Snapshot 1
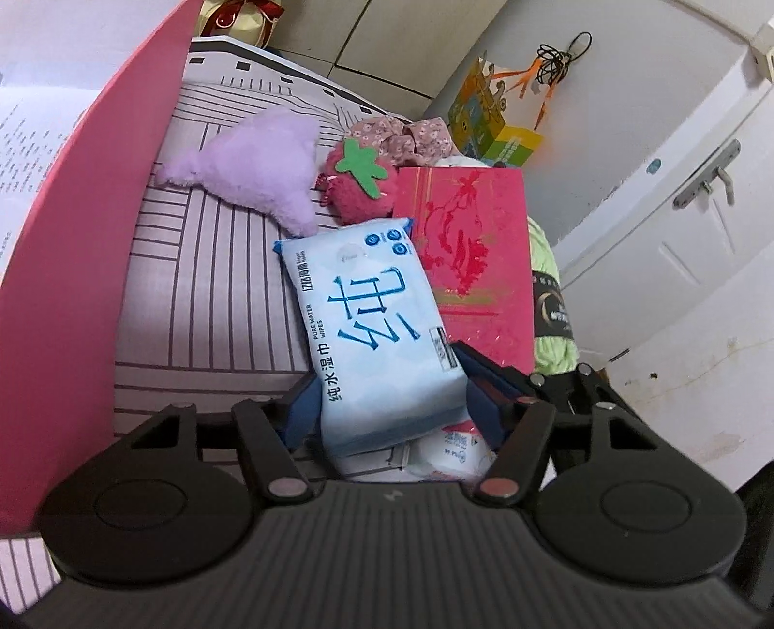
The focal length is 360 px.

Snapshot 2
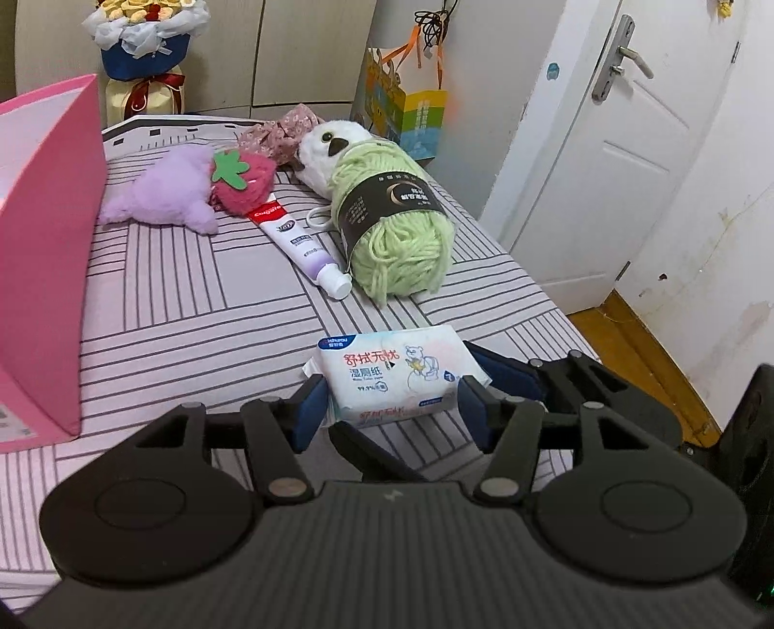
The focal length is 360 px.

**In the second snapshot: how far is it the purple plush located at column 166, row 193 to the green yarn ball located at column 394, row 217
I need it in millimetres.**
186 millimeters.

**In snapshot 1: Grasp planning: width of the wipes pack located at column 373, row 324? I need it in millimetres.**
61 millimeters.

